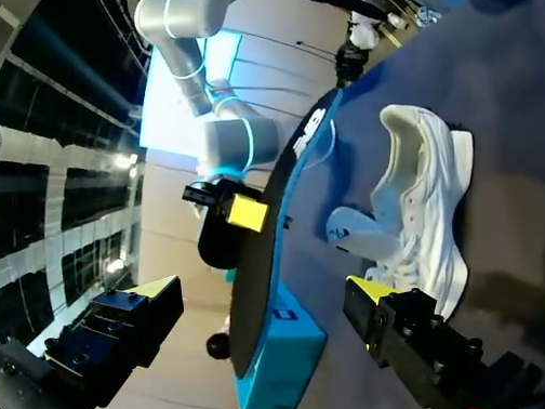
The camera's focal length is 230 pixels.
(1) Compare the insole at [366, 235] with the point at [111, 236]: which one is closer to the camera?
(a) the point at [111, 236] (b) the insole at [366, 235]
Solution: (b) the insole at [366, 235]
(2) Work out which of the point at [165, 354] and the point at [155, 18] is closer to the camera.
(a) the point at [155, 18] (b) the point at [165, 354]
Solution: (a) the point at [155, 18]
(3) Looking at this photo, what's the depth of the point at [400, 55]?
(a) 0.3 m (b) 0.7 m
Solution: (a) 0.3 m
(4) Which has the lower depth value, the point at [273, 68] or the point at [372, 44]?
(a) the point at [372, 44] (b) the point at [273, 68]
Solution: (a) the point at [372, 44]
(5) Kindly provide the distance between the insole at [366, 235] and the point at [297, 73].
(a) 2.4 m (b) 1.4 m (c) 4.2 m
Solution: (a) 2.4 m
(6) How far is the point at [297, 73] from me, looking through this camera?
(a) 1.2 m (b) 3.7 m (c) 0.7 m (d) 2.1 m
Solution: (d) 2.1 m
